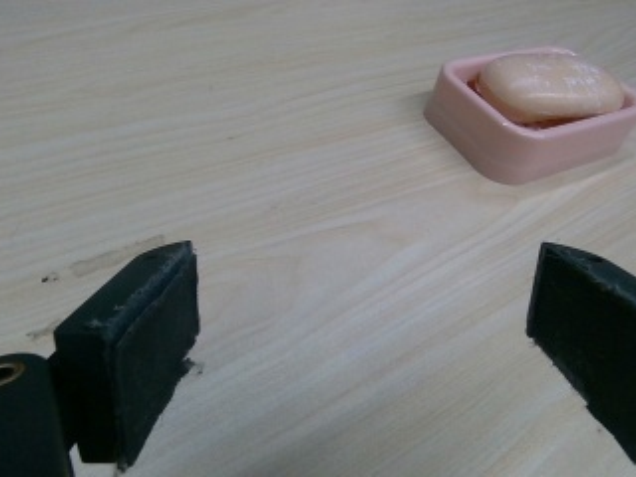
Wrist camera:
<question>Between the spot at <267, 344> and the spot at <408, 169>, which is at greater depth?</question>
<answer>spot at <408, 169></answer>
<question>Estimate the camera's range to the spot at <72, 372>. (in mm) Digits only.</question>
<answer>65</answer>
<question>how far away is the spot at <10, 313> from the camera in this shot
(in mm) Digits only.</question>
<answer>167</answer>
<question>I'd like the distance from the camera to the spot at <76, 48>. (in mm) Digits only.</question>
<answer>286</answer>
<question>Find the distance between the spot at <440, 317> and the camera. (in mm) Digits only.</question>
<answer>189</answer>
<question>What's the range from the camera to the spot at <340, 82>, in mm? Digits only.</question>
<answer>299</answer>
